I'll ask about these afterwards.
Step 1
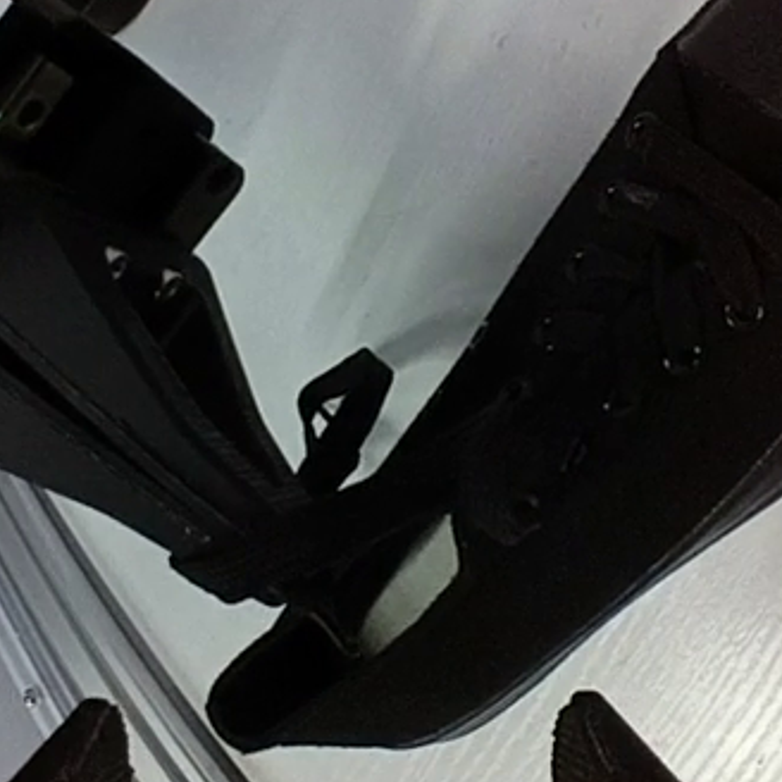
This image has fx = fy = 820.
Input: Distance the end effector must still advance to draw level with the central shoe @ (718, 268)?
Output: I'd say 82 millimeters.
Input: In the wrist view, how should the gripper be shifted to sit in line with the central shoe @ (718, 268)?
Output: The move is 74 millimeters right and 28 millimeters up.
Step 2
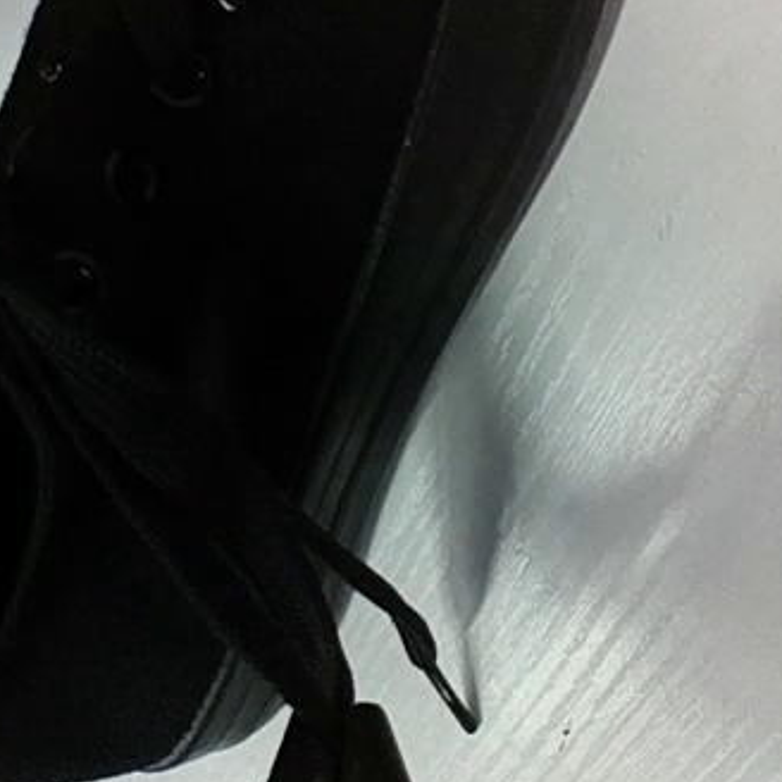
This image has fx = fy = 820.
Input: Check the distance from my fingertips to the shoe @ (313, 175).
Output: The gap is 71 millimeters.
